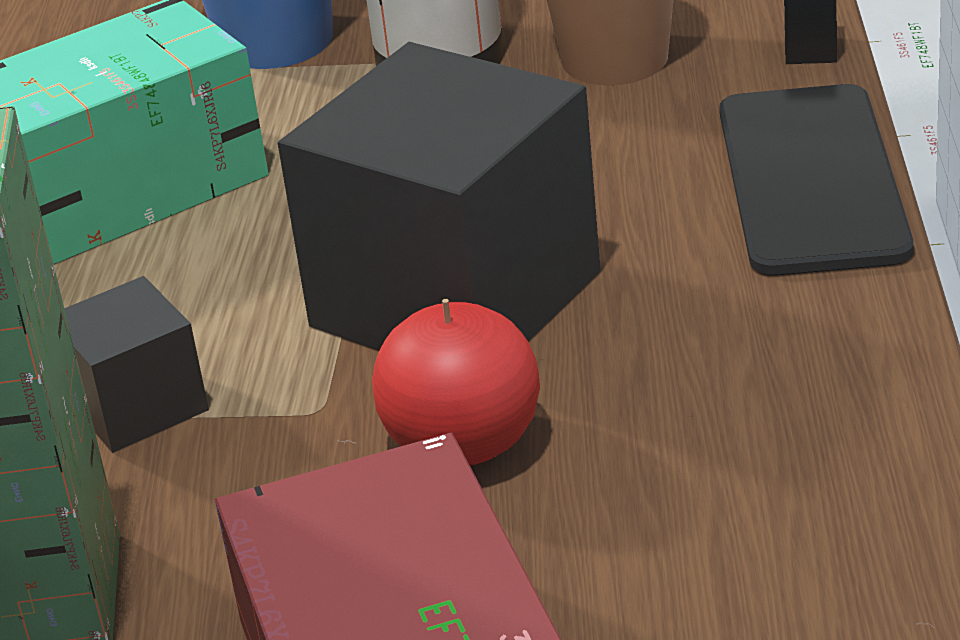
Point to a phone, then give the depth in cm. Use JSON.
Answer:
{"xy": [813, 181], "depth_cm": 105.0}

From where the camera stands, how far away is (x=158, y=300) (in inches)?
37.59

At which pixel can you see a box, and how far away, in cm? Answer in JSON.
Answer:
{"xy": [442, 195], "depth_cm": 91.1}

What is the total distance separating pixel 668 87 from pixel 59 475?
1.507 ft

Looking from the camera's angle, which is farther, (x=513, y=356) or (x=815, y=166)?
(x=815, y=166)

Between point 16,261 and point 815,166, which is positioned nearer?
point 16,261

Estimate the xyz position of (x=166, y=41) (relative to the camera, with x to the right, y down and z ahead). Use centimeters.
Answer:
(-14.9, -13.2, 108.5)

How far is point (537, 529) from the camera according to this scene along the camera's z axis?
0.883m

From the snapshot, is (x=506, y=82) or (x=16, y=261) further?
(x=506, y=82)

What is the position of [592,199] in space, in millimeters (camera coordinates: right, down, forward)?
(49, -53, 996)

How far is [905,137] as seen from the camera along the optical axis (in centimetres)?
236.3

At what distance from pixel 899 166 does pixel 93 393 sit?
39.3 centimetres

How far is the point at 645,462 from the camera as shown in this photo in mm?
910

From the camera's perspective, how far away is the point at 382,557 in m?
0.784

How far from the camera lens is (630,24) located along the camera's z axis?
1.131 m

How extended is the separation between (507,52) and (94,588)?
0.462 meters

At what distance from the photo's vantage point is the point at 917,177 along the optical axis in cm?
229.9

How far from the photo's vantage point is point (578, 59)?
1.152 metres

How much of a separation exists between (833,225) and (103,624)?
0.380 meters
